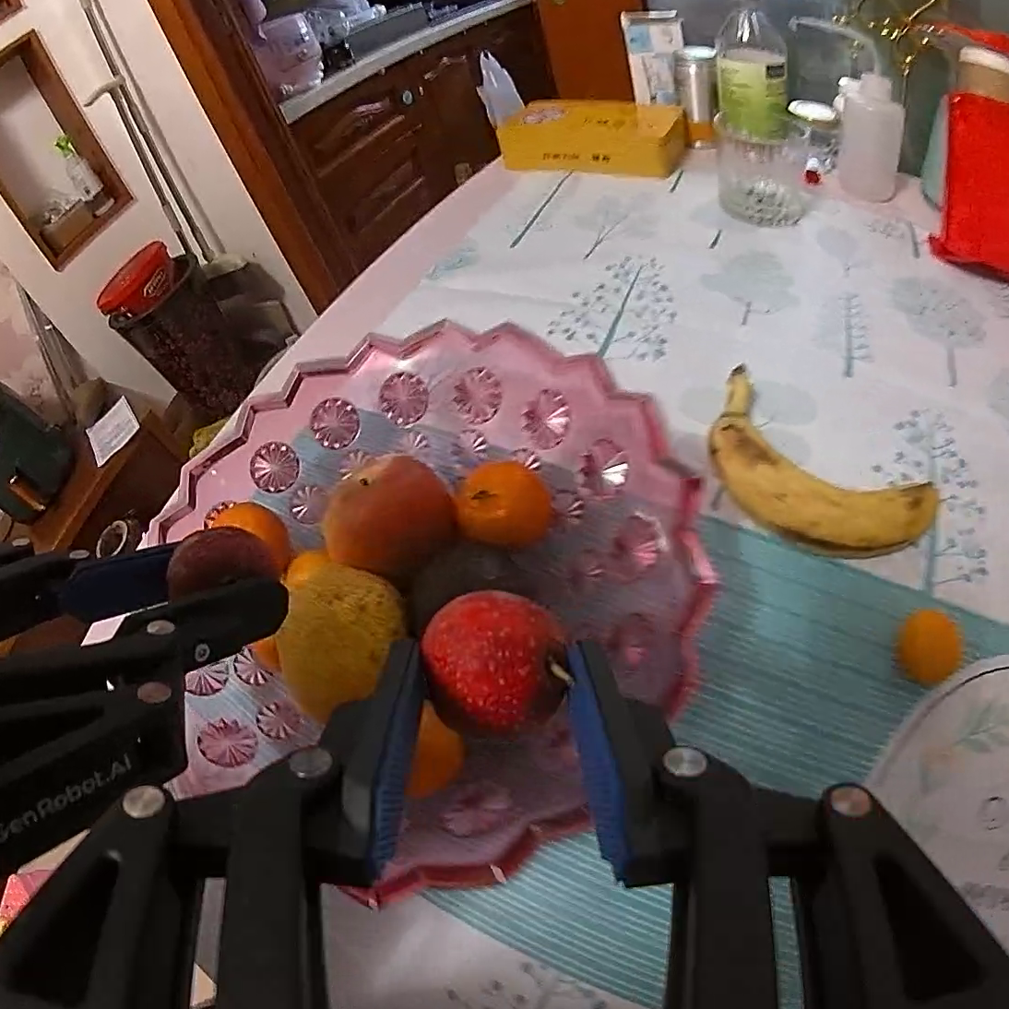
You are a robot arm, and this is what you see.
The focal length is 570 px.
Prompt: To set a cup at the far left of the pair in the image, next to which object should it go, the banana or the bright red apple?
Response: the bright red apple

Prompt: Of the two ends of the x-interval covering the bright red apple and the banana, which, left or right, is set by the bright red apple?
Response: left

Prompt: From the viewpoint of someone facing the lens, which side is the yellowish round fruit at (343,639) on when compared to the small orange fruit at (929,646), right or left?
Response: right

Prompt: If the image were mirrored left to right before planning, on which side, left or right, would the small orange fruit at (929,646) appear?
Response: left

